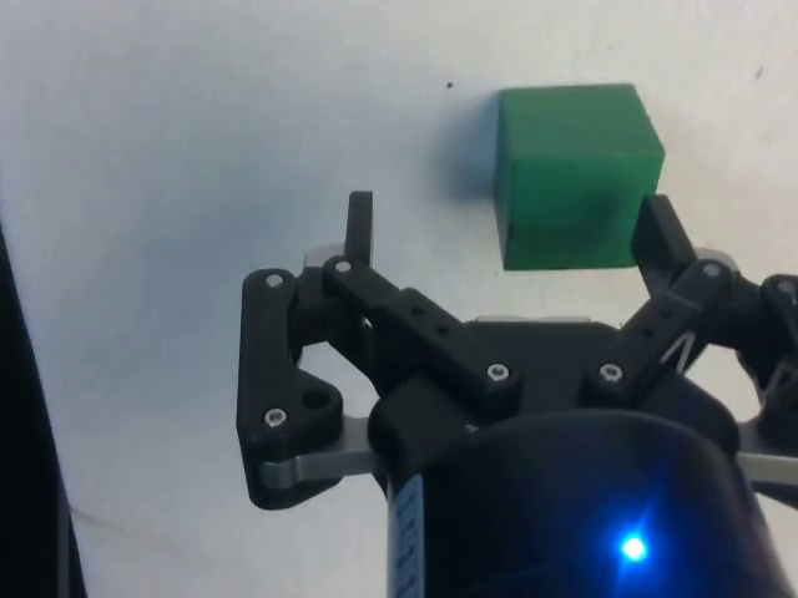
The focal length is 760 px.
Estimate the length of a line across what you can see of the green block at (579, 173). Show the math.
True span ~ 6.6 cm
Opposite edges: (577, 87), (582, 267)
Apparent span = sqrt((582 - 577)**2 + (267 - 87)**2) = 180 px
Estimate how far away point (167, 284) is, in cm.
35.0
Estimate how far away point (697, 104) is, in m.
0.290
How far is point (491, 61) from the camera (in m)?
0.279
